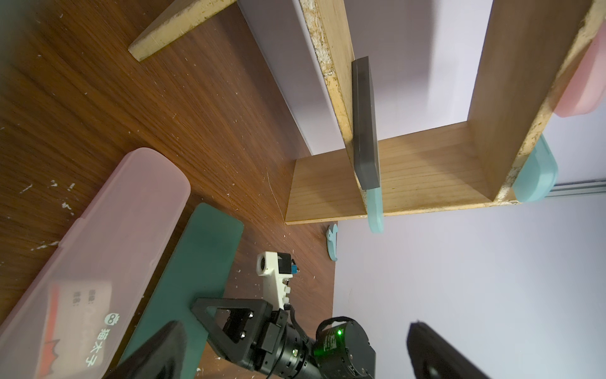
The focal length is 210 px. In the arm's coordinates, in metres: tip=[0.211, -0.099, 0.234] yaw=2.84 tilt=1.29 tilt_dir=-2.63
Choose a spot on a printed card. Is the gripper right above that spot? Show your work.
Printed card: at (78, 308)
Going straight down, the gripper lands at: (71, 306)
Gap right in the image: about 0.005 m
Gap up in the image: about -0.002 m
Image right, in the arm's axes = (cos(yaw), sin(yaw)) = (cos(2.84), sin(2.84)) = (-0.955, 0.297)
Image up, in the arm's axes = (-sin(yaw), cos(yaw)) = (-0.297, -0.955)
Move = gap right * image right + gap up * image up = 0.005 * (-0.955, 0.297) + (-0.002) * (-0.297, -0.955) = (-0.004, 0.003) m
Goal = tip + move = (0.211, -0.099) + (-0.004, 0.003) = (0.207, -0.096) m
Length of the move = sqrt((-0.004)^2 + 0.003^2) = 0.005 m
Lined up (within 0.02 m)? 0.005 < 0.02, so yes
